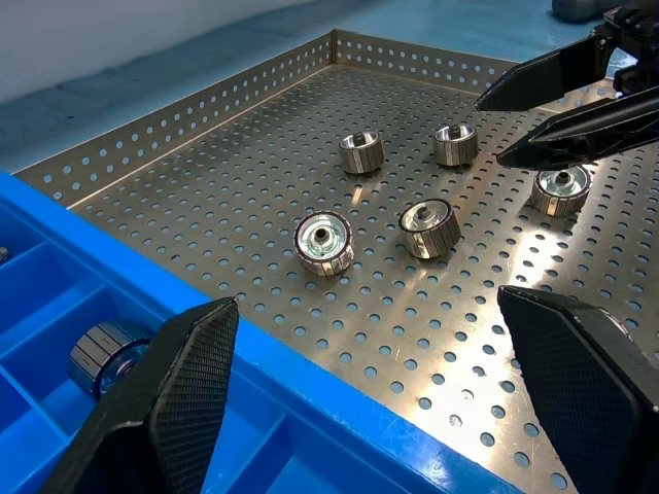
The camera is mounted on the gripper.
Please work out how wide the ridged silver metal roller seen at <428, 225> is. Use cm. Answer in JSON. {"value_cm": 3.6}
